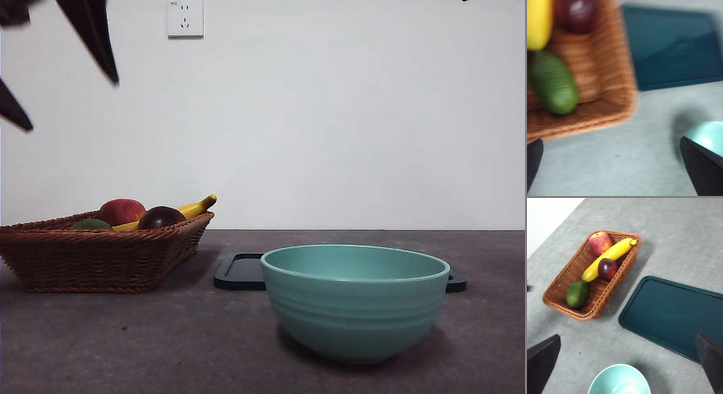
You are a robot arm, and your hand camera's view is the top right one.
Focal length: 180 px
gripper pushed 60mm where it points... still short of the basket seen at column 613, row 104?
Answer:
Yes.
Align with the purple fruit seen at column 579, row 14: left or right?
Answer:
Left for the purple fruit seen at column 579, row 14.
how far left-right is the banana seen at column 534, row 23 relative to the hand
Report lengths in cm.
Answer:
Around 10.3cm left.
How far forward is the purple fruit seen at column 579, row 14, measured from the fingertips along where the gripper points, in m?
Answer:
I'd say 0.161m.
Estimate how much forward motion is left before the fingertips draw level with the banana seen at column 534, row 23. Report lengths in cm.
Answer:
About 15.5cm along the axis.
